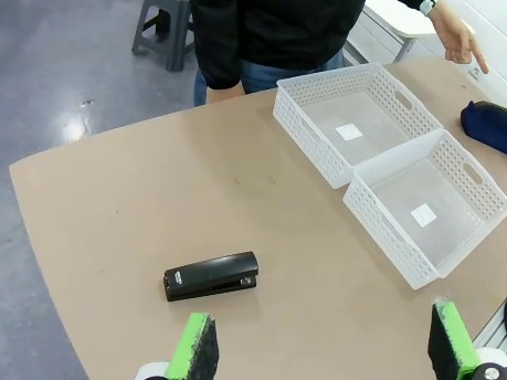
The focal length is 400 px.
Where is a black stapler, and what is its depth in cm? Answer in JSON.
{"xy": [234, 272], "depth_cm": 47.2}
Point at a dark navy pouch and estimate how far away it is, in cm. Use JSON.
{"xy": [489, 123], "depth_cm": 89.8}
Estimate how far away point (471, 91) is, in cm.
110.6
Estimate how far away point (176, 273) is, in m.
0.454
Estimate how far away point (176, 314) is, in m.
0.464
